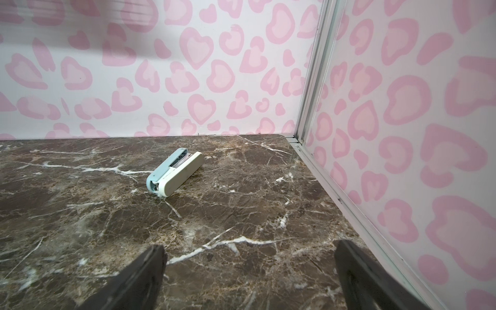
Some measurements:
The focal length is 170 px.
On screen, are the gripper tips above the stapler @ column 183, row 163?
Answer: no
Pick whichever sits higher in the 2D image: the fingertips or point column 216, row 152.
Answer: point column 216, row 152
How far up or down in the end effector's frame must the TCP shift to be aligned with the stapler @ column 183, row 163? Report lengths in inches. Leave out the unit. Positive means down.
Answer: 2.4
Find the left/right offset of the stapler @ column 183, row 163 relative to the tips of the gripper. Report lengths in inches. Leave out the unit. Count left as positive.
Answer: 4.6
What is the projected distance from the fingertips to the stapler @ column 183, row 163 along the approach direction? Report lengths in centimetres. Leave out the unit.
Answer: 20.6
